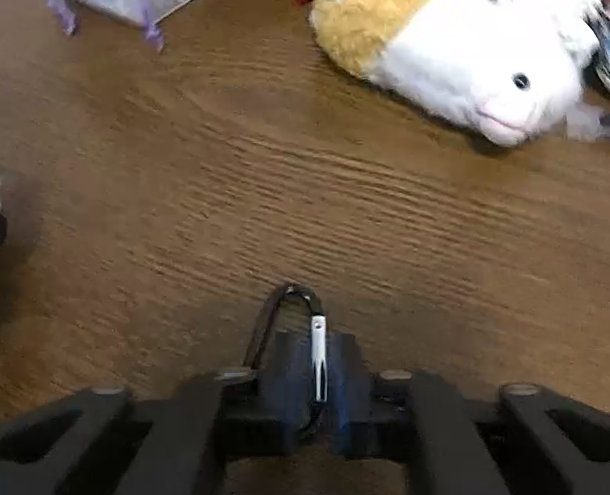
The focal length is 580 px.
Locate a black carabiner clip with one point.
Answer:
(293, 326)

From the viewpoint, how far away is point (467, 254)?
8.16 inches

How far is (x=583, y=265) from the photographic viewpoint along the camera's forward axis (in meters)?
0.204

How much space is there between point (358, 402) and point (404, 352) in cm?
9.1

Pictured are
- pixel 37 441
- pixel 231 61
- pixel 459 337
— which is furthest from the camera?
pixel 231 61

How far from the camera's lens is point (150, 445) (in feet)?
0.241

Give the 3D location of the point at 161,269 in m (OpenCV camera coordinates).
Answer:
(-0.051, 0.008, 0.202)

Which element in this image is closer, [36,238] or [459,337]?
[459,337]

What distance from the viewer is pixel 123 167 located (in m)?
0.229

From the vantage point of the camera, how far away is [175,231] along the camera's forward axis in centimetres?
21.1

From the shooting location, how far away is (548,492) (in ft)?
0.218

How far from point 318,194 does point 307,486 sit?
4.29 inches

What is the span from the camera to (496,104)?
0.675 feet

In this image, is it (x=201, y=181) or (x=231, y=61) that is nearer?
(x=201, y=181)

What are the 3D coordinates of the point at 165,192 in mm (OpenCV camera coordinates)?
(-54, -21, 221)

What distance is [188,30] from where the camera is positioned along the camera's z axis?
11.09 inches

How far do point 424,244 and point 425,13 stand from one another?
9.2cm

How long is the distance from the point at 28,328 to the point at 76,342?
0.020 meters
